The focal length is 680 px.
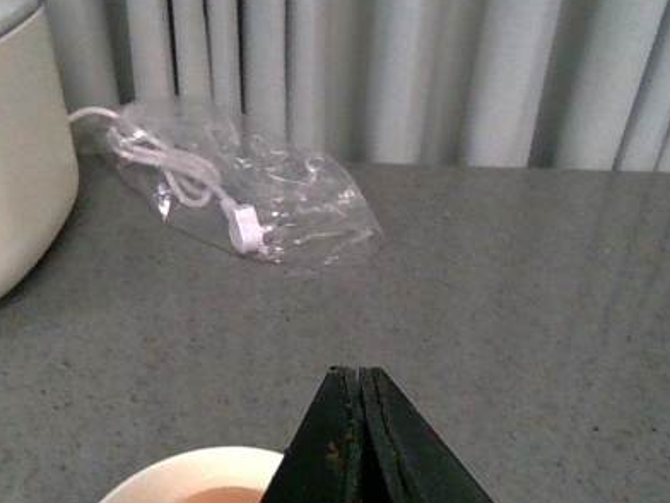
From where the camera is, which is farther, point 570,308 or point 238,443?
point 570,308

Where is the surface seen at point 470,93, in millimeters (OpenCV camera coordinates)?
(122, -143, 622)

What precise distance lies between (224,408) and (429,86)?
0.369 meters

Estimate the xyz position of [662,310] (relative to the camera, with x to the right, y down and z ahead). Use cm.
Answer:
(21.3, 3.8, 45.9)

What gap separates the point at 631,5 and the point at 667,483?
384 mm

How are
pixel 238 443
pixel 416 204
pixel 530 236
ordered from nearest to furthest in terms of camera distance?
pixel 238 443, pixel 530 236, pixel 416 204

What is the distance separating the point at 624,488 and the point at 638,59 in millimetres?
381

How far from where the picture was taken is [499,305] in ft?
1.484

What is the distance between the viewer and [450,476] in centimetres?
7.6

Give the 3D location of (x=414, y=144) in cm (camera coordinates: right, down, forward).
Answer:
(7.2, -9.9, 63.3)

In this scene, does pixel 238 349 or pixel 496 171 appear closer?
pixel 238 349

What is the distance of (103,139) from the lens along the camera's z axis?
1.887 ft

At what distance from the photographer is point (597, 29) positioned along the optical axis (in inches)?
23.05

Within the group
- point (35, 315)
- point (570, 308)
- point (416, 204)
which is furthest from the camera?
point (416, 204)

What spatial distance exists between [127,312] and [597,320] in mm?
299

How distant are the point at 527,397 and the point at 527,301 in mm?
90

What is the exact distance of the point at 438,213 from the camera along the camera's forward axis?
54.9cm

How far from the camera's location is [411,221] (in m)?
0.537

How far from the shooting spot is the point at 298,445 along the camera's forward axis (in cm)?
8.0

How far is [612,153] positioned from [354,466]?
62.1 cm

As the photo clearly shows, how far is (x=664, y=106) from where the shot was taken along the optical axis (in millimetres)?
603

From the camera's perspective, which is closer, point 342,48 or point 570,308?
point 570,308

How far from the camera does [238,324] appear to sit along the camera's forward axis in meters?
0.421
